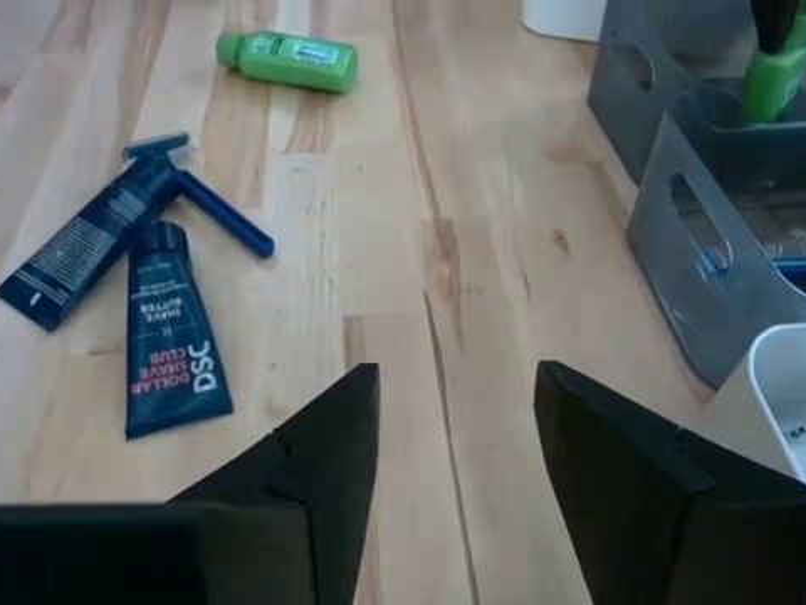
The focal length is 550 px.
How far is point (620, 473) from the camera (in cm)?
7.3
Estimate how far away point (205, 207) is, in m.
0.312
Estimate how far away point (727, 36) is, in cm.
40.9
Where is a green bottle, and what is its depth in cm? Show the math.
Location: (276, 57)
Edge pixels: (217, 47), (355, 70)
Apparent span = √((355 - 217)² + (70 - 47)²) = 140 px
Actual span ≈ 10.2 cm
Depth = focal length · actual span / apparent span = 550 · 10.2 / 140 = 40.1 cm
